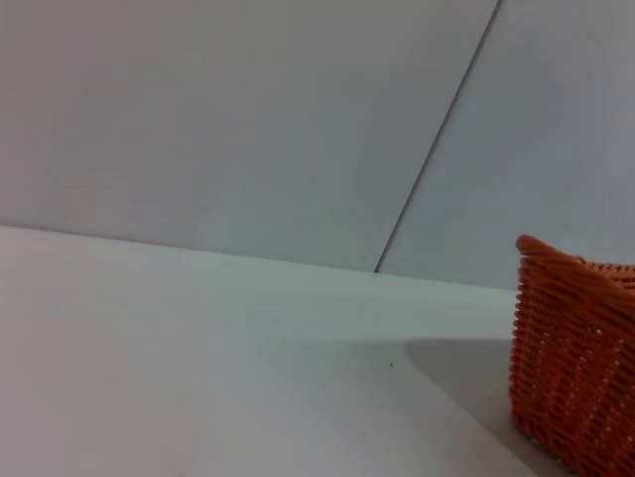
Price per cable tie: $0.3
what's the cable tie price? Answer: $0.3 each
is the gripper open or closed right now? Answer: Can't tell, no gripper in view.
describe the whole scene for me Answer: A reddish-orange woven basket sits at the right edge, partly cut off by the frame. The rest is a mostly empty white surface with plain pale panels behind it, split by a dark seam.
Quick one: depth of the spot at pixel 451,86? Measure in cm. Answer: 47.4
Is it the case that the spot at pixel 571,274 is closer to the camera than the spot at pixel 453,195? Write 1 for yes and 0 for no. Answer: 1
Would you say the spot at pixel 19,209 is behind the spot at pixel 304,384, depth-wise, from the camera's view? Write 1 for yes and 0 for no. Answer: 1
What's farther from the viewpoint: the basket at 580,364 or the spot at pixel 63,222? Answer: spot at pixel 63,222
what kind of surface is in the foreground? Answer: A plain white, flat surface
